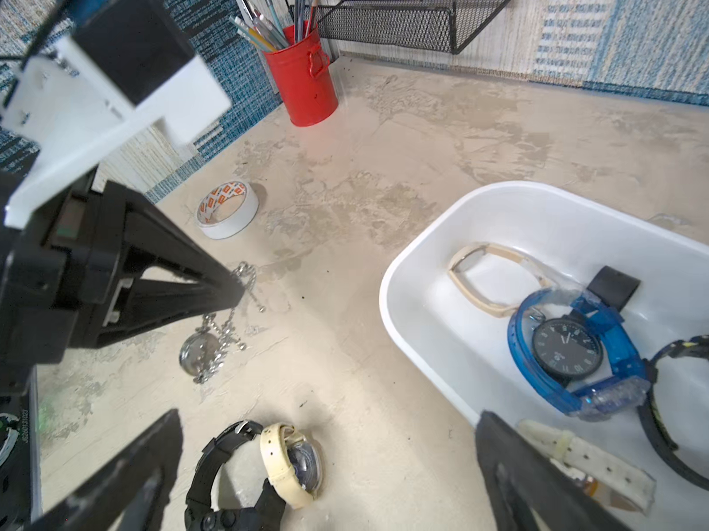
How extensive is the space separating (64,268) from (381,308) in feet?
0.573

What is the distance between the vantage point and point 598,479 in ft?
0.505

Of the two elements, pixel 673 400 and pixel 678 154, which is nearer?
pixel 673 400

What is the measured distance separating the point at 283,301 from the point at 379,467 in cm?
17.4

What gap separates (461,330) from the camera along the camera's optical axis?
26.3 centimetres

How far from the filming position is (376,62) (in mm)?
581

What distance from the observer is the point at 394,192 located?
0.376 meters

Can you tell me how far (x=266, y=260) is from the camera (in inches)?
14.42

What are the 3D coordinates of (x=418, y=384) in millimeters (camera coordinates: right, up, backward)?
(51, -91, -250)

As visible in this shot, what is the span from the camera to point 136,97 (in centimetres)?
9.9

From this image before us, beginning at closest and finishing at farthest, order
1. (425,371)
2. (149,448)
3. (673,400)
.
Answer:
(149,448), (425,371), (673,400)

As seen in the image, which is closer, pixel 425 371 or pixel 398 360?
pixel 425 371

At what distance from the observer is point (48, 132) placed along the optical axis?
0.326 ft

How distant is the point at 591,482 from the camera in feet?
0.633

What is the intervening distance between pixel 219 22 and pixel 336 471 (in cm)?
68.0

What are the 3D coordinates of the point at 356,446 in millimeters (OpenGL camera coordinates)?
(0, -133, -236)

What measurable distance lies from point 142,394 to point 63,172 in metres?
0.293

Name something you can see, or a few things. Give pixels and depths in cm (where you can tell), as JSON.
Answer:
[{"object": "round silver metal watch", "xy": [199, 355]}, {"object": "white smooth plastic storage box", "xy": [432, 269], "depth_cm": 27.2}, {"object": "white tape roll", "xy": [227, 209]}, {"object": "red metal pen cup", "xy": [307, 83], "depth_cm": 46.8}]
